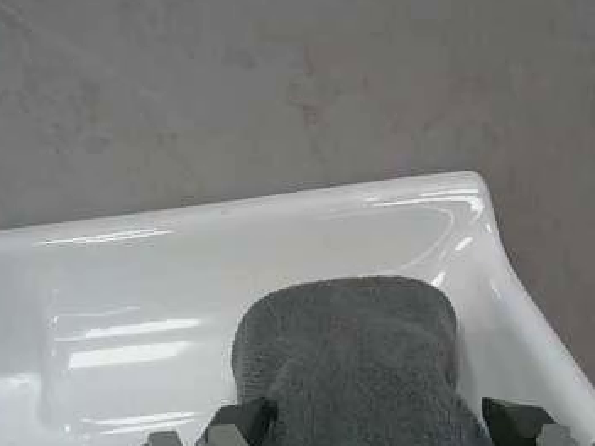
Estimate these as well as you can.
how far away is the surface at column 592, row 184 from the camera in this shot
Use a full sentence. The surface at column 592, row 184 is at a depth of 334 mm.
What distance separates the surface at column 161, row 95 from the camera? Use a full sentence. The camera is separated from the surface at column 161, row 95 by 315 mm.
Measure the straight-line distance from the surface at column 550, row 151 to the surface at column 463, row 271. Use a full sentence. distance from the surface at column 550, row 151 to the surface at column 463, row 271 is roughly 88 mm
